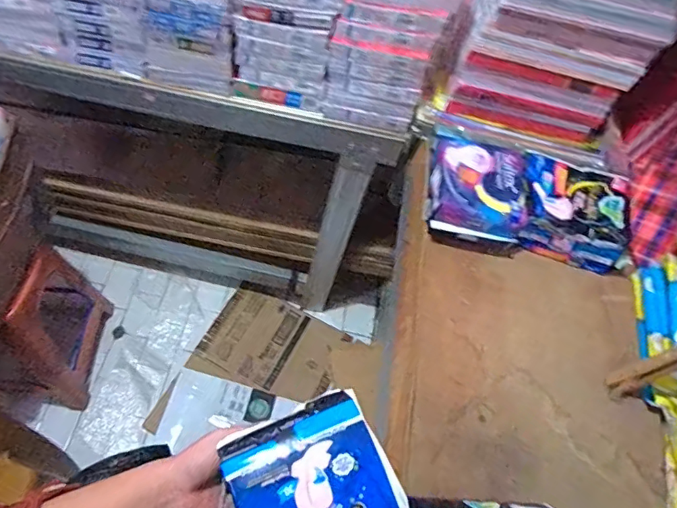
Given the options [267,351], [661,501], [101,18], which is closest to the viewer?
[661,501]

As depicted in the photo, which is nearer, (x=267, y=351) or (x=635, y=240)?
(x=635, y=240)

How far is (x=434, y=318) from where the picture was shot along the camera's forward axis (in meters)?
0.754

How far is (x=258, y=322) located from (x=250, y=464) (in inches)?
46.10

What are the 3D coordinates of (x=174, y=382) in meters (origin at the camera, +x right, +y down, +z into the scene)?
(-0.477, 0.373, 1.392)

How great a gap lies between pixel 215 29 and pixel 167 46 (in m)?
0.101

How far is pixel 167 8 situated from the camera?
0.791 metres

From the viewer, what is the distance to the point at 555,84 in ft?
2.818

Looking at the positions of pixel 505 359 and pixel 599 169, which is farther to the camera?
pixel 599 169

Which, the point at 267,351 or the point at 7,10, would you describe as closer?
the point at 7,10

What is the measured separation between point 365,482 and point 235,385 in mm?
1108

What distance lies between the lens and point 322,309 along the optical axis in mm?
1595

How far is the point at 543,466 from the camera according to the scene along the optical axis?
27.30 inches

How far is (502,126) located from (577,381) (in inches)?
17.11

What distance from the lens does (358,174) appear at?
41.77 inches

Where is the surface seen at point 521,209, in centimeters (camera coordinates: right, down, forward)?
(28.0, -6.8, 82.5)

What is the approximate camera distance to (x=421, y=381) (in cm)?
70.0

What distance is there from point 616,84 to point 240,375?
1.116 metres

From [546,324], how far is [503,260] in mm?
118

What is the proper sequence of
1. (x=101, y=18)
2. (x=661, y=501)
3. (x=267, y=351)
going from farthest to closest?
1. (x=267, y=351)
2. (x=101, y=18)
3. (x=661, y=501)

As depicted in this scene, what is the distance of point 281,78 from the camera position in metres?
0.910

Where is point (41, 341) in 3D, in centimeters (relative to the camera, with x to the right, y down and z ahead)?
(-82.5, 24.4, 128.7)

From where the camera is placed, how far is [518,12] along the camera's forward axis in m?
0.782
